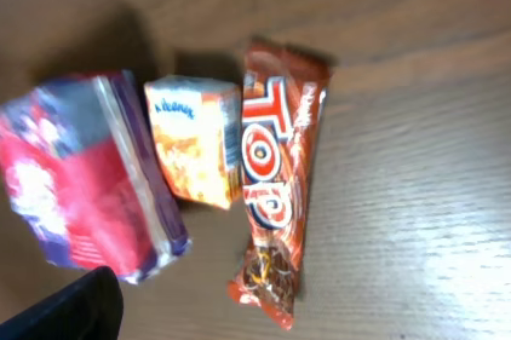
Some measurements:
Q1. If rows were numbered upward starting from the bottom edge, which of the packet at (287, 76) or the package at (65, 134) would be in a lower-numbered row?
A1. the package

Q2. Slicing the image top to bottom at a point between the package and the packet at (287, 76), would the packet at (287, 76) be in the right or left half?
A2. right

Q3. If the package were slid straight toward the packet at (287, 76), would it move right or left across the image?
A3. right

